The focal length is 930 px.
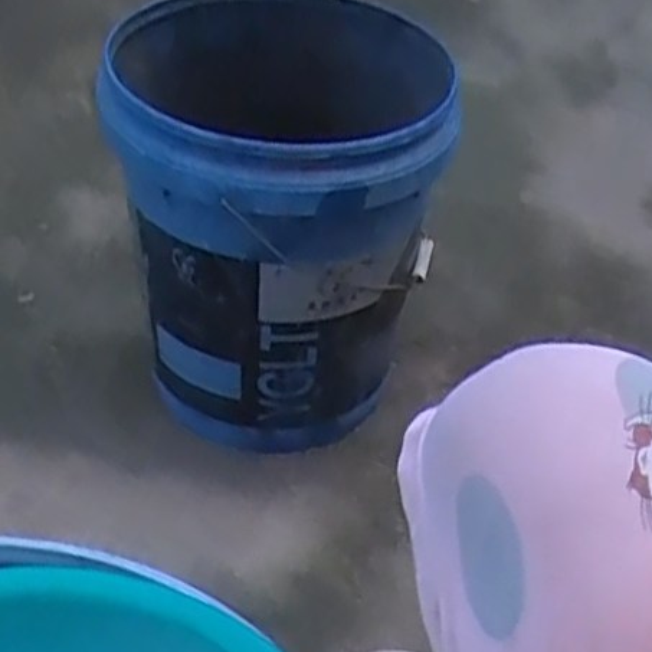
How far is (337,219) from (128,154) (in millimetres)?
176

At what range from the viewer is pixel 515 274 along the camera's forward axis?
1194 millimetres

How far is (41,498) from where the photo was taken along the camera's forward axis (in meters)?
0.903

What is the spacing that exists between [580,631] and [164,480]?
64.8cm

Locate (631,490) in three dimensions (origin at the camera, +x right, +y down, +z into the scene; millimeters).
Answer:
(111, 60, 333)

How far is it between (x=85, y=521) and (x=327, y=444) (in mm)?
261

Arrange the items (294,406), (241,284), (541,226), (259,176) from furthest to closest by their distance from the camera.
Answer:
(541,226) > (294,406) > (241,284) > (259,176)

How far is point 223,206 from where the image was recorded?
72.5 cm

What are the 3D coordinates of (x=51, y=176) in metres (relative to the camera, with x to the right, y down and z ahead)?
(-0.367, -0.200, 1.264)

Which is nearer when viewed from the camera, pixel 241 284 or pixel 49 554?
pixel 49 554

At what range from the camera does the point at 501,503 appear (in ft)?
1.155

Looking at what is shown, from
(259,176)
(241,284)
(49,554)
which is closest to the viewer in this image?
(49,554)

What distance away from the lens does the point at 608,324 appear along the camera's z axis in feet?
4.102

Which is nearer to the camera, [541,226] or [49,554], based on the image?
[49,554]

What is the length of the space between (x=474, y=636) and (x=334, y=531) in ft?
1.803

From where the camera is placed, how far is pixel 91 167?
1.245 meters

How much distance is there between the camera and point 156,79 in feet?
2.847

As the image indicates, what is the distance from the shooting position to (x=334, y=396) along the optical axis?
941mm

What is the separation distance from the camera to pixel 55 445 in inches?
37.87

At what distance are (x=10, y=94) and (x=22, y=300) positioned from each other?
15.98 inches

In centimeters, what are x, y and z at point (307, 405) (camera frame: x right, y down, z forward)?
(-1.9, 8.0, 92.9)

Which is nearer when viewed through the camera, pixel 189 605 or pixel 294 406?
pixel 189 605
